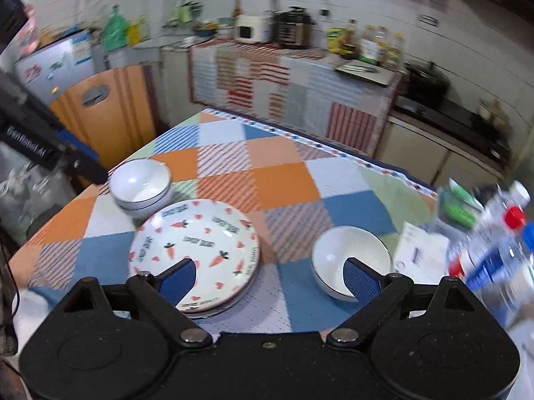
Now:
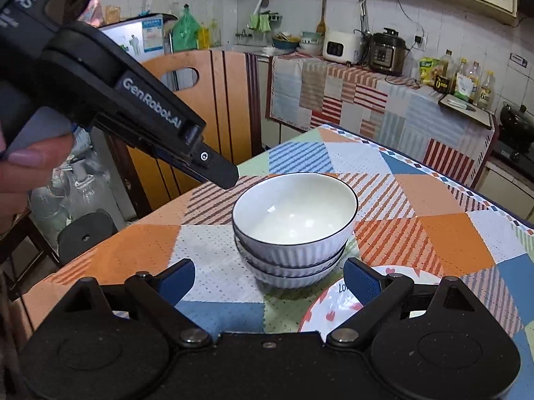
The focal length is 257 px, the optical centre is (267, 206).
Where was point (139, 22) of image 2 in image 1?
[69, 39]
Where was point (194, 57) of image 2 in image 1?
[103, 75]
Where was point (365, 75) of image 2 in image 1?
[270, 53]
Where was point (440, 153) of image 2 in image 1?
[342, 113]
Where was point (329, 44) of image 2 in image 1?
[240, 28]
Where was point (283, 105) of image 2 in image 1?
[204, 88]
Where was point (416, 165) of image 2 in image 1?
[274, 129]
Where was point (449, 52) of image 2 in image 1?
[353, 21]
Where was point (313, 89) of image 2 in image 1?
[226, 71]
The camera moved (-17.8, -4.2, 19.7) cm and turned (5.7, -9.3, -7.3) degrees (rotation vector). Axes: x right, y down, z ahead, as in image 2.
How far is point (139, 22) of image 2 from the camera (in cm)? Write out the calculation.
Match in image 1: (69, 39)
Lens distortion: too large to triangulate
Depth by eye ~ 83.9 cm
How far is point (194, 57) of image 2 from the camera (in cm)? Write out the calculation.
Match in image 1: (103, 75)
Lens distortion: too large to triangulate
Depth by eye ~ 51.4 cm
